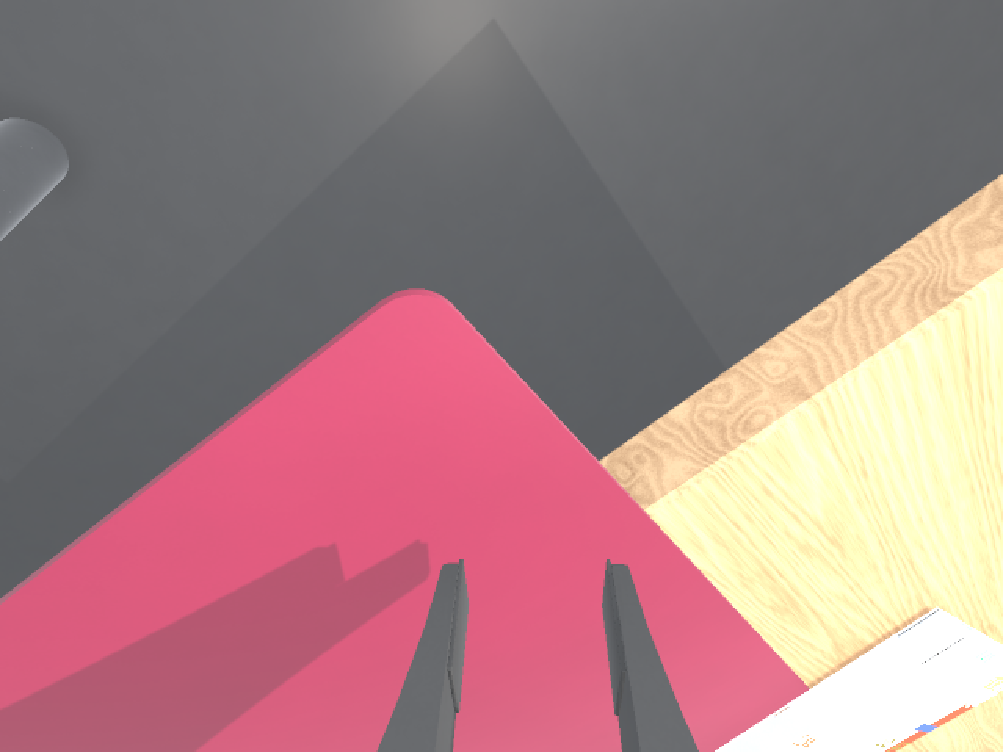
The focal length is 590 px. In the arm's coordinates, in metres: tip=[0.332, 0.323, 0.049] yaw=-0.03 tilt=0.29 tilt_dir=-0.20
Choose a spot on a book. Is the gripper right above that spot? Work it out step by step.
Book: pixel (887, 693)
Going straight down, the gripper lands at: (496, 469)
Gap right in the picture: about 0.172 m
Gap up in the picture: about -0.186 m
Picture right, in the arm's axes = (cos(yaw), sin(yaw)) = (cos(-0.03), sin(-0.03)) = (1.000, -0.030)
Picture up, in the arm's axes = (-sin(yaw), cos(yaw)) = (0.030, 1.000)
Move = gap right * picture right + gap up * picture up = 0.172 * (1.000, -0.030) + (-0.186) * (0.030, 1.000) = (0.166, -0.191) m
Goal = tip + move = (0.332, 0.323) + (0.166, -0.191) = (0.498, 0.132) m
Distance to move = sqrt(0.166^2 + (-0.191)^2) = 0.253 m
Lined up (within 0.02 m)? 0.253 >= 0.02, so no
